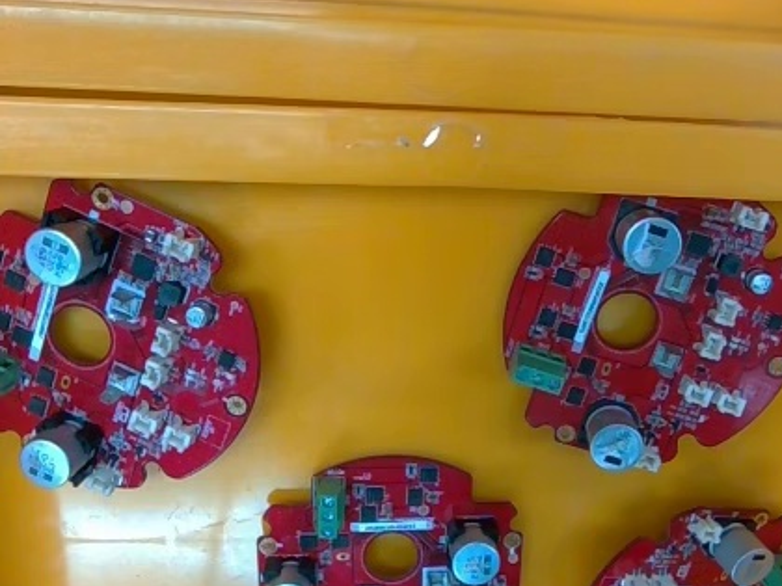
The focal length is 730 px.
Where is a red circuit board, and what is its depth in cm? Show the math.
Pixel: (429, 503)
Opposite edges: (259, 573), (520, 573)
Apparent span = 520 - 259 = 261 px
True span ≈ 9.1 cm
Distance = focal length × true span / apparent span = 730 × 9.1 / 261 = 25.5 cm
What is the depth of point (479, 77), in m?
0.141
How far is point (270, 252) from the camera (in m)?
0.217
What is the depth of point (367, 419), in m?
0.241
